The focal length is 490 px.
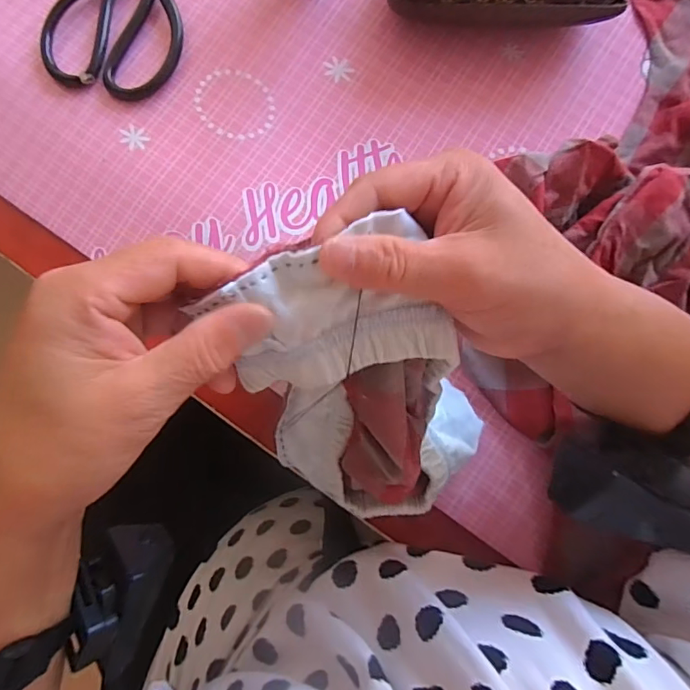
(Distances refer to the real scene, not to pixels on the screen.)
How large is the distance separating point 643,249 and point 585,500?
0.155 m

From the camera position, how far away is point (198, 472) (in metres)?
0.565

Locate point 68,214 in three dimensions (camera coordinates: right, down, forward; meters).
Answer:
(-0.207, -0.098, 0.330)

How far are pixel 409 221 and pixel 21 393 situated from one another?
15.4 cm

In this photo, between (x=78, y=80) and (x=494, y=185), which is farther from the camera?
(x=78, y=80)

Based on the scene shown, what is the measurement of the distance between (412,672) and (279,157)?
31.0 centimetres

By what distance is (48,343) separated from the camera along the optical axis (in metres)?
0.154

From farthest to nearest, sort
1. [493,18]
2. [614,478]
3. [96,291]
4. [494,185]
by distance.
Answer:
[493,18], [614,478], [494,185], [96,291]

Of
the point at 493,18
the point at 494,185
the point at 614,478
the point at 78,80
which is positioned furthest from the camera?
the point at 493,18

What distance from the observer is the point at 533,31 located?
34.9 centimetres

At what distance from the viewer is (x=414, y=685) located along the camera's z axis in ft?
0.841

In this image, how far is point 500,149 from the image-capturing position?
0.350 metres

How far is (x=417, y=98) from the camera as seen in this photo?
0.346 metres

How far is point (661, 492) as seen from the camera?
24.6 centimetres

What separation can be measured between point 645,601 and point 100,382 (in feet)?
1.040

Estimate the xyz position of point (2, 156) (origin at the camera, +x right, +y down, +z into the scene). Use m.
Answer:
(-0.264, -0.145, 0.327)

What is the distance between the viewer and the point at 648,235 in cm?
30.3

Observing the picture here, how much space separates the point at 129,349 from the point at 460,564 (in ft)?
0.750

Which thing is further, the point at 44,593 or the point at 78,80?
the point at 78,80

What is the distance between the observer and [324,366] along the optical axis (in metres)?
0.202

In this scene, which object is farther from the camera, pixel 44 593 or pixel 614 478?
pixel 614 478

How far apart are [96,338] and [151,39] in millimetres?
301

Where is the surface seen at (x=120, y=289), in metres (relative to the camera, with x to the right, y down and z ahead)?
(-0.079, -0.020, 0.161)
